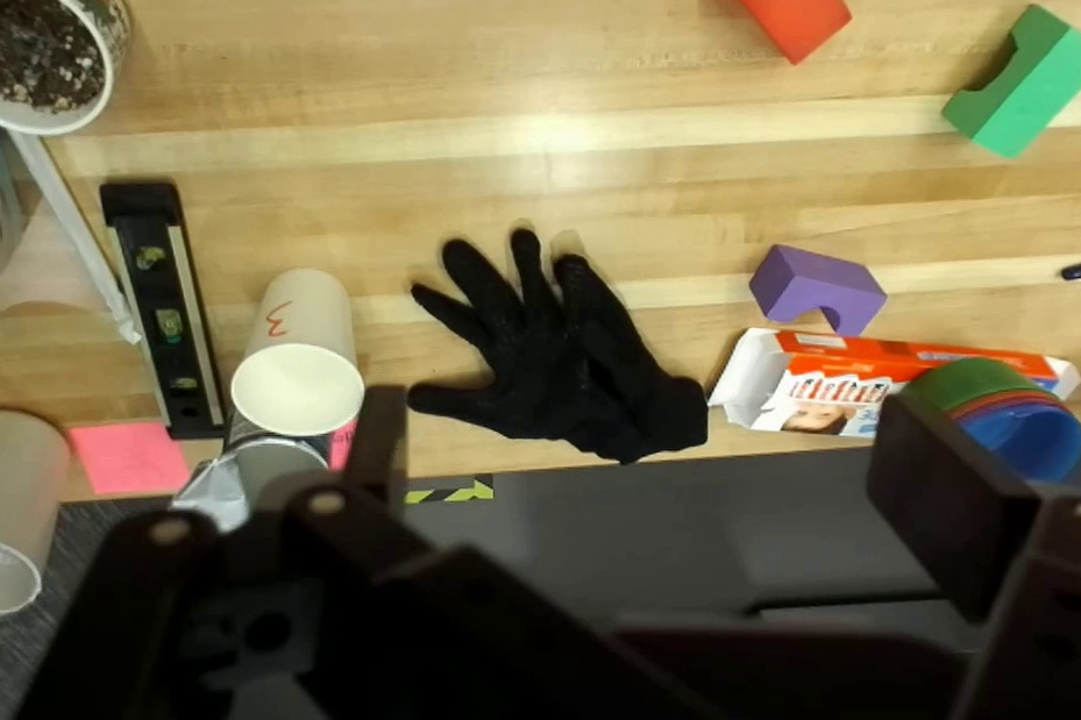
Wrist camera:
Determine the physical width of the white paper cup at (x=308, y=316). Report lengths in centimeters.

6.9 cm

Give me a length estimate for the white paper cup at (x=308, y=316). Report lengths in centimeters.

10.7 cm

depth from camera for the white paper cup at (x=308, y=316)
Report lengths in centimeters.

51.6 cm

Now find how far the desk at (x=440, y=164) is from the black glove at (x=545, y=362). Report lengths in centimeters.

15.8 cm

